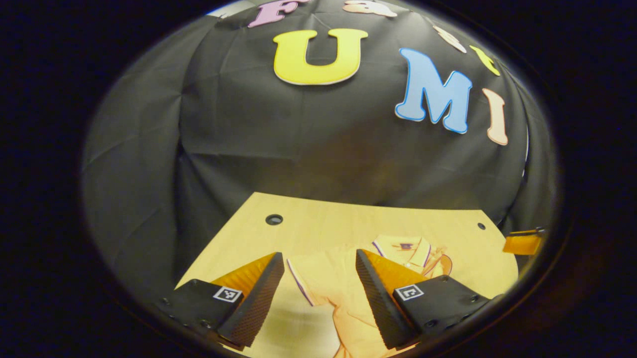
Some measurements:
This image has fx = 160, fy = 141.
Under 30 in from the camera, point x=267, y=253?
Yep

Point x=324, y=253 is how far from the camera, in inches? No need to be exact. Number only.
15

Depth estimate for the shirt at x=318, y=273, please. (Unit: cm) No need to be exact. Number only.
31

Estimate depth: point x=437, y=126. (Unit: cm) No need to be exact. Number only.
44

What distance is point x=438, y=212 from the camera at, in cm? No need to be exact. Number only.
56

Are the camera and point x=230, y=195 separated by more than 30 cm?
Yep

